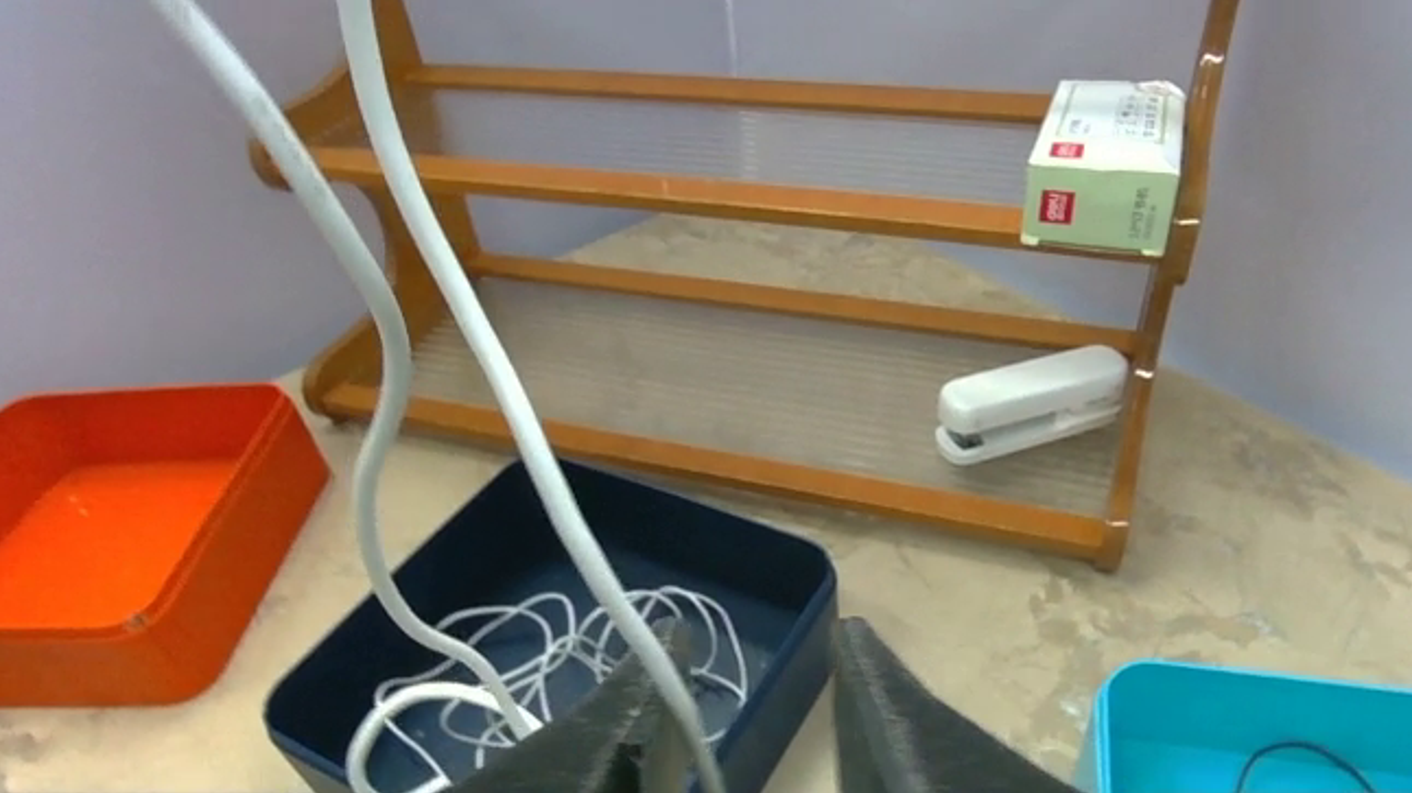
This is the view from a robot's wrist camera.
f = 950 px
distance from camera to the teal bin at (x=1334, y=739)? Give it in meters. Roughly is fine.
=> 0.37
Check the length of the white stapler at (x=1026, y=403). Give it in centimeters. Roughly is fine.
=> 10
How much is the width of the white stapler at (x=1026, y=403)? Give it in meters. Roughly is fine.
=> 0.04
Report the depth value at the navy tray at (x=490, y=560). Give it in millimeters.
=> 480
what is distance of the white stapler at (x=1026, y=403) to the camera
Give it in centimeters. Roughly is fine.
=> 48
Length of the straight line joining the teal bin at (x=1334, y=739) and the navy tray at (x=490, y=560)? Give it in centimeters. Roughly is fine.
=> 39
